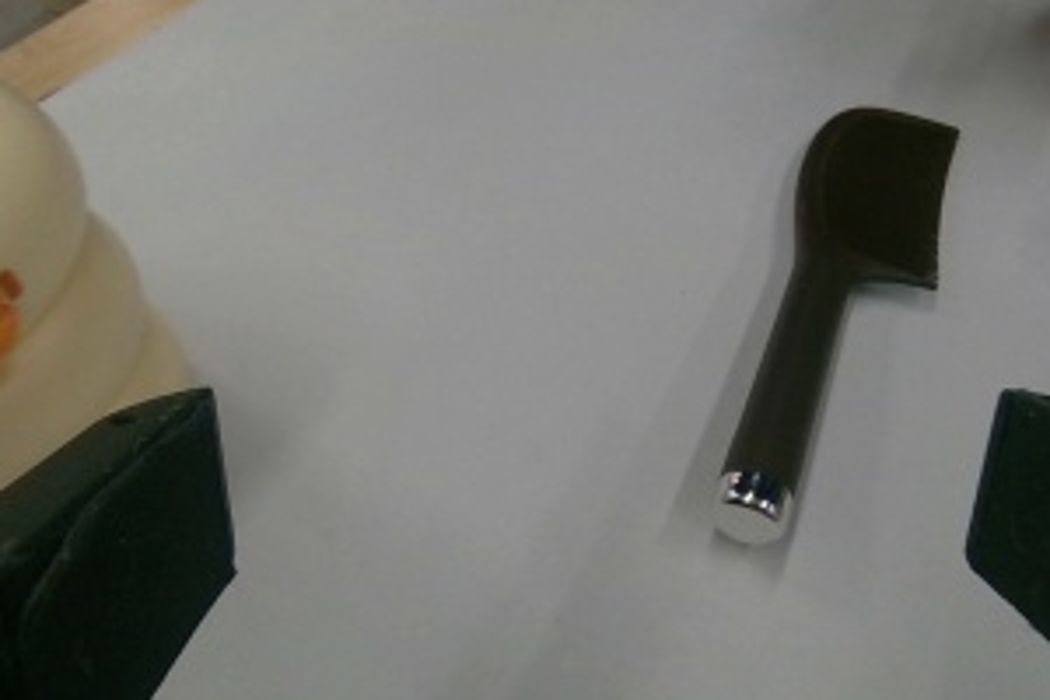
The distance between the lens and the brush handle at (771, 435) is 8 inches.
